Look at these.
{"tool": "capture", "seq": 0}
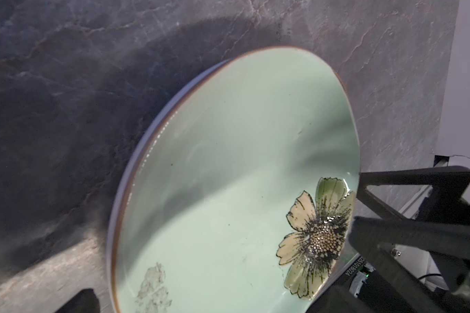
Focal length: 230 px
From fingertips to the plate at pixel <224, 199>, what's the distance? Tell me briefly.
The fingertips are 6.2 cm from the plate at pixel <224, 199>.

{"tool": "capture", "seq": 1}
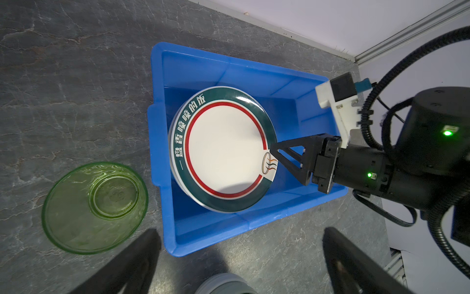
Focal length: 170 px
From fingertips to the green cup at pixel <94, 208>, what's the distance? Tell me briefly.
My estimate: 24.5 cm.

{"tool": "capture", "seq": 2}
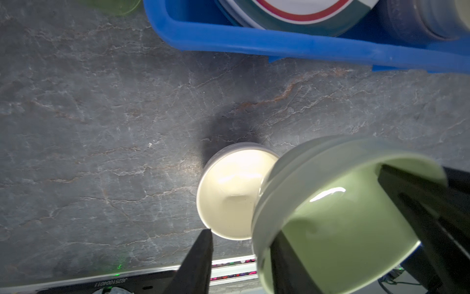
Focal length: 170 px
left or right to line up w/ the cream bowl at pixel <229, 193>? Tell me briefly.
Left, no doubt.

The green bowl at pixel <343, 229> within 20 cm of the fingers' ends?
yes

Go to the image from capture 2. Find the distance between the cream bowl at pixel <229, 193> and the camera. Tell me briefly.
I'd say 25.1 cm.

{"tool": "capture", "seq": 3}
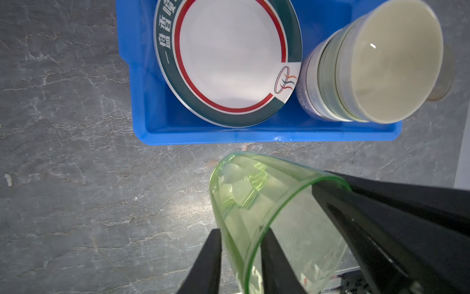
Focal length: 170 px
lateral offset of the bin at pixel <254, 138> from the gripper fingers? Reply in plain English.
Roughly 2.2 cm to the right for the bin at pixel <254, 138>.

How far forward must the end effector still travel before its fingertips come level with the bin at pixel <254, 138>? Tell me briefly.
About 11.8 cm, forward only.

